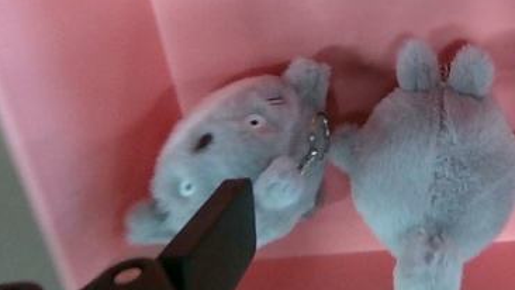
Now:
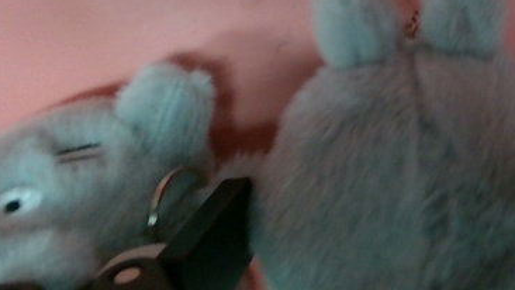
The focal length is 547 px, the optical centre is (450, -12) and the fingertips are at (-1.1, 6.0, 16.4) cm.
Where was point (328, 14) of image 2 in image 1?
[406, 64]
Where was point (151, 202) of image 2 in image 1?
[309, 127]
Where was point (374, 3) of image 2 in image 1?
[429, 63]
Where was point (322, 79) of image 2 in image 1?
[397, 94]
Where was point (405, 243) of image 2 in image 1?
[423, 177]
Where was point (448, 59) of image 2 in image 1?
[459, 96]
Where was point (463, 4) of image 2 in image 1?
[472, 71]
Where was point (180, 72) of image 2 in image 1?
[316, 63]
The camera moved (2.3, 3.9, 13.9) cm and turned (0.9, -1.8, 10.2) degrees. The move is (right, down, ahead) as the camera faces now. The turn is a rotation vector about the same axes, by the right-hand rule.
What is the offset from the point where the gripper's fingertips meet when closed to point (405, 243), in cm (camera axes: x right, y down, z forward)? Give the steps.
In image 1: (423, 177)
Lens distortion: small
Without the rotation = (423, 177) rotated by (-0.9, 1.8, -10.2) degrees = (475, 187)
Shift in x = 475 - 405 = 70 px
Pixels from centre = 475 - 450 = 25 px
Depth = (focal length * move right - pixels from centre * move ahead) / shift = (547 * 2.3 - 25 * 13.9) / 70 = (1258.1 - 347.5) / 70 = 910.6 / 70 = 13.0 cm
Right of the camera = (x - centre x) * depth / focal length = (405 - 450) * 13.0 / 547 = -1.1 cm
Down from the camera = (y - centre y) * depth / focal length = (243 - (-12)) * 13.0 / 547 = 6.1 cm
Offset = (right, down, depth) - fingertips = (-1.1, 6.1, 13.0) - (-1.1, 6.0, 16.4) = (0.0, 0.1, -3.4) cm
Between the fingers? maybe
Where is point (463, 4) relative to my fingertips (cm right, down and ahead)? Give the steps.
In image 1: (472, 71)
Lens distortion: small
Without the rotation = (472, 71) rotated by (-0.9, 1.8, -10.2) degrees = (504, 73)
Shift in y = 73 - 4 = 69 px
Pixels from centre = 73 - (-12) = 85 px
Depth = (focal length * move down - pixels from centre * move ahead) / shift = (547 * 3.9 - 85 * 13.9) / 69 = (2133.3 - 1181.5) / 69 = 951.8 / 69 = 13.8 cm
Right of the camera = (x - centre x) * depth / focal length = (463 - 450) * 13.8 / 547 = 0.3 cm
Down from the camera = (y - centre y) * depth / focal length = (4 - (-12)) * 13.8 / 547 = 0.4 cm
Offset = (right, down, depth) - fingertips = (0.3, 0.4, 13.8) - (-1.1, 6.0, 16.4) = (1.4, -5.6, -2.6) cm
Between the fingers? no
